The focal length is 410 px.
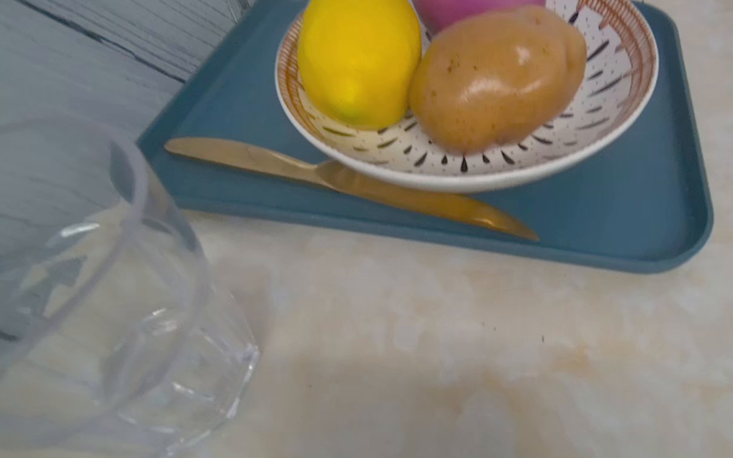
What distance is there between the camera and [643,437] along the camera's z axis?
0.127 m

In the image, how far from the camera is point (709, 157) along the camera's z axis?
0.630 ft

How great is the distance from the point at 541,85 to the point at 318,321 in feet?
0.453

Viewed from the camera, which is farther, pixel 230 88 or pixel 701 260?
pixel 230 88

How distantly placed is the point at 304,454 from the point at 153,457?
5.3 cm

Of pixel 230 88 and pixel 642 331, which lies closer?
pixel 642 331

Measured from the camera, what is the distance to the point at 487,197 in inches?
7.91

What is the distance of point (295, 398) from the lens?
16.6cm

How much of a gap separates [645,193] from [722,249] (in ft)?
0.138

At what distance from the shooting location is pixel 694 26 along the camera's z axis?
0.263 metres

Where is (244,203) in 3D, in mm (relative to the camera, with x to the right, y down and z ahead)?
(-58, -11, 221)

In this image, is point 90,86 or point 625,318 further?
point 90,86

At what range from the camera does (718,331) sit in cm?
14.1

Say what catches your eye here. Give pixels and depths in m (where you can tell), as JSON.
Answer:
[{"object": "clear glass cup", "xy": [61, 310]}, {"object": "patterned fruit dish", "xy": [596, 122]}, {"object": "gold knife", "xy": [332, 174]}, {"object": "blue tray", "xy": [641, 223], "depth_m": 0.170}]

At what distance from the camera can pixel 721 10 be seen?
0.885 ft

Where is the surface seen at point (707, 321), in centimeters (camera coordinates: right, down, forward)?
(14.3, 3.6, 14.5)

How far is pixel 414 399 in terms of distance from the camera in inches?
6.09

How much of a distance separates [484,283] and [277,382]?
0.095m
